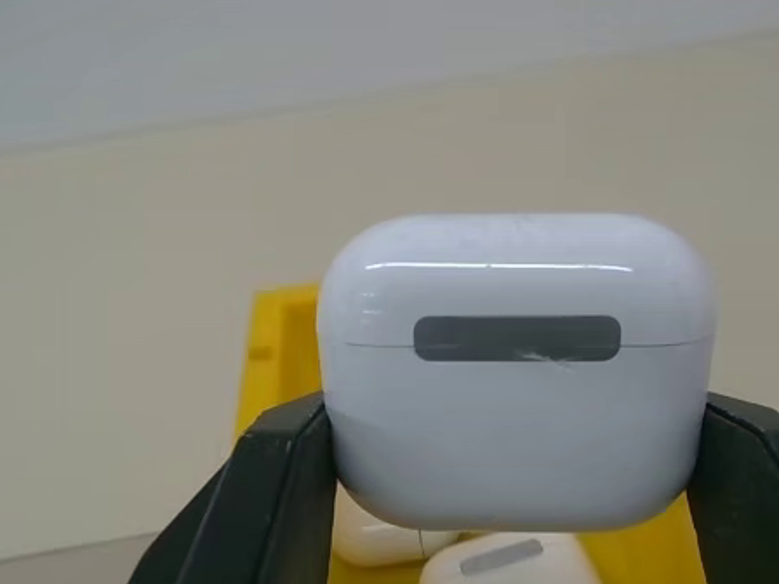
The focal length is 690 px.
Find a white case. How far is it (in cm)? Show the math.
Position in the image: (515, 360)
Edges: (322, 371), (708, 371)
Size in the image = 708 - 322 = 386 px
Real size: about 4.7 cm
Depth = focal length * real size / size in the image = 690 * 4.7 / 386 = 8.4 cm
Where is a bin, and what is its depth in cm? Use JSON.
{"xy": [734, 574], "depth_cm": 8.0}
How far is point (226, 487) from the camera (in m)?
0.072
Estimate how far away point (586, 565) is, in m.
0.189
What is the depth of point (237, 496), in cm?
7.1
